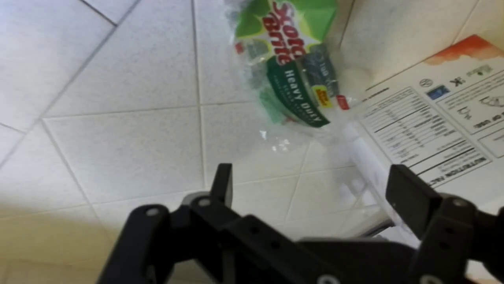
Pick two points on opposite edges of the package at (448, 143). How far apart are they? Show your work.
Physical size ≈ 12.1 cm
Opposite edges: (408, 69), (484, 207)
Size in the image = √((484 − 408)² + (207 − 69)²) = 158 px
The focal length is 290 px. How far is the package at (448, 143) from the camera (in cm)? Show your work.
Distance from the camera = focal length × physical size ÷ size in the image = 290 × 12.1 ÷ 158 = 22.2 cm
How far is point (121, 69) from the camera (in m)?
0.19
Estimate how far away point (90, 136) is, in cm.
21.9
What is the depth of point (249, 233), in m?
0.09
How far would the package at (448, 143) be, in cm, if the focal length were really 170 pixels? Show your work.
Distance from the camera = focal length × physical size ÷ size in the image = 170 × 12.1 ÷ 158 = 13.0 cm
